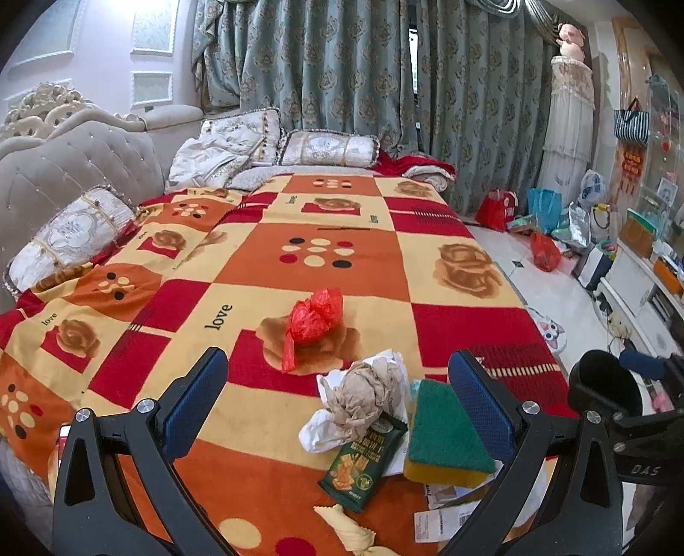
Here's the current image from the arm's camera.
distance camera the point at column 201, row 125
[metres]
1.662 m

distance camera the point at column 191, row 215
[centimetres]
90.9 cm

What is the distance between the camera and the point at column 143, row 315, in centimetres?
35.2 cm

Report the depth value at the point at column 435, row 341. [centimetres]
33.5 cm

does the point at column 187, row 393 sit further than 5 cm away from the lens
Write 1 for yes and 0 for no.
1

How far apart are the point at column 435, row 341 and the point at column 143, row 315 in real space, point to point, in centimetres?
45.9 cm

